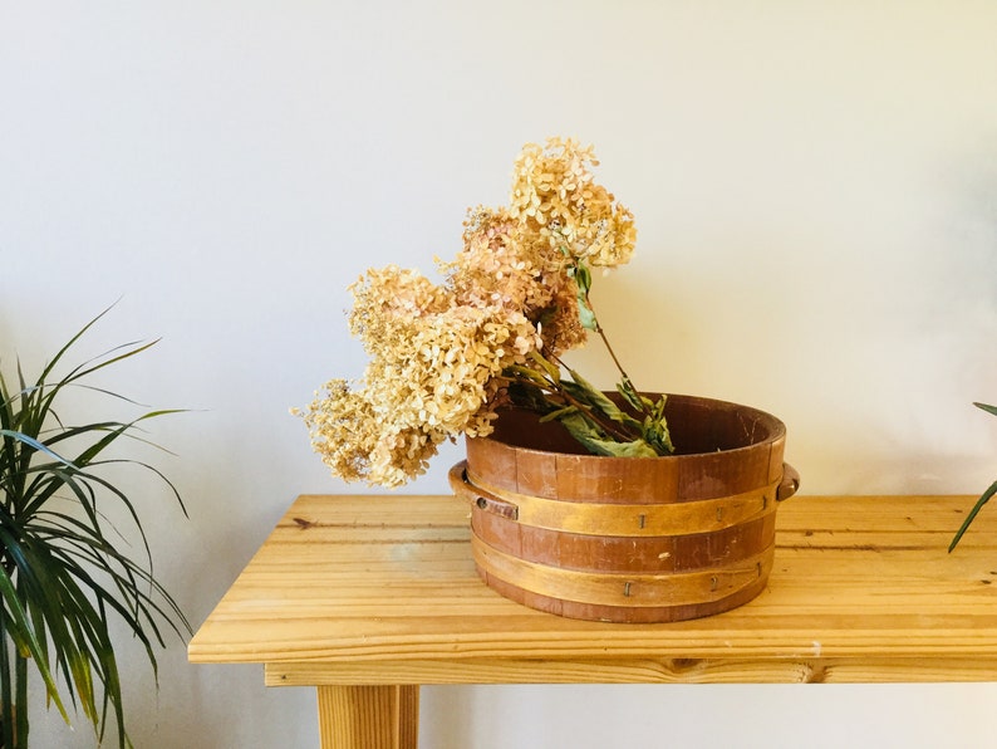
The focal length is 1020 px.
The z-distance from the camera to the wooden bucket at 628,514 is 95.1 cm.
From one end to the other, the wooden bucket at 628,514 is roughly 30.9 cm.
